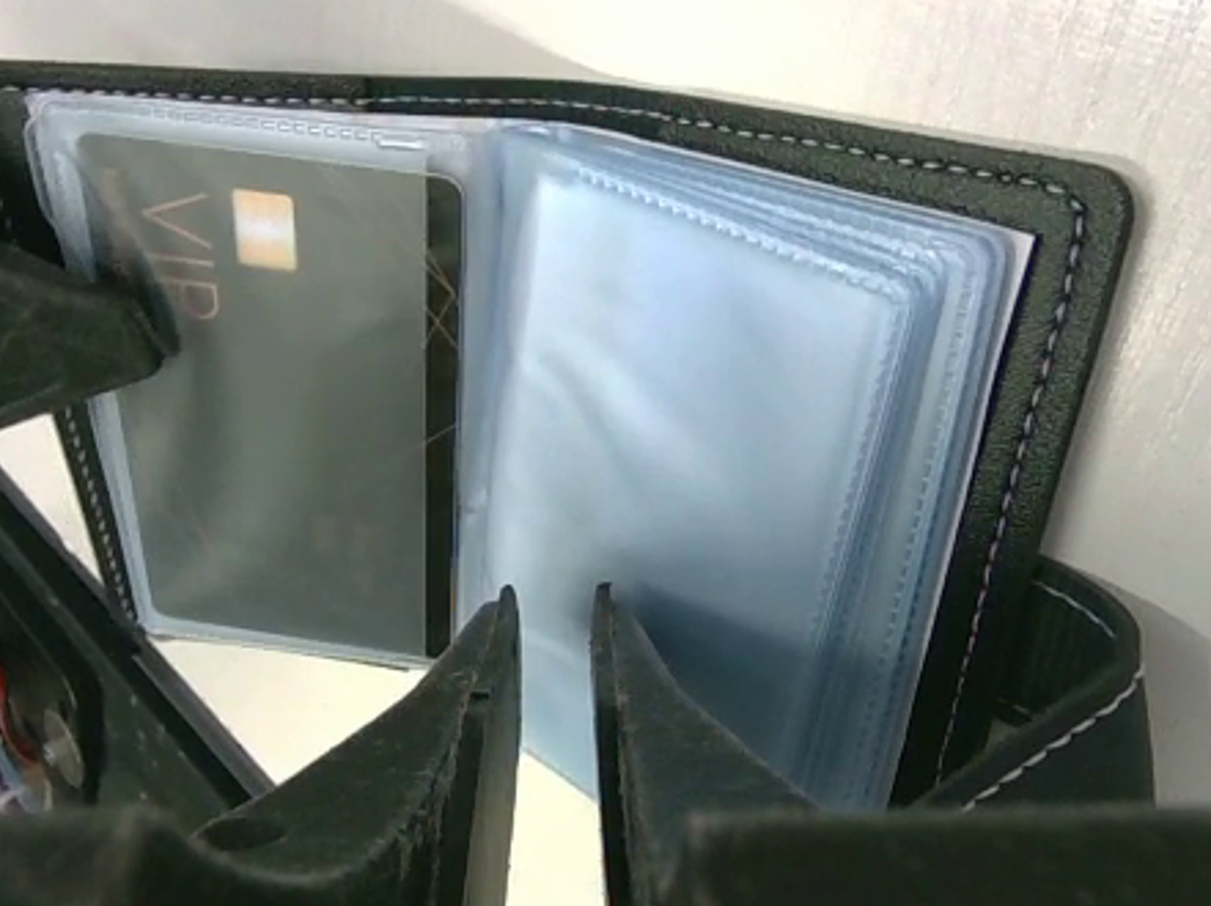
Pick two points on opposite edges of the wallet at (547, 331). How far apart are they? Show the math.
Physical size: about 10.2 cm
Edges: (532, 748), (557, 84)
Size in the image = sqrt((557 - 532)^2 + (748 - 84)^2) = 664 px
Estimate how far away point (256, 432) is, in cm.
16.8
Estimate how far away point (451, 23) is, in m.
0.16
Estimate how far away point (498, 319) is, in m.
0.15
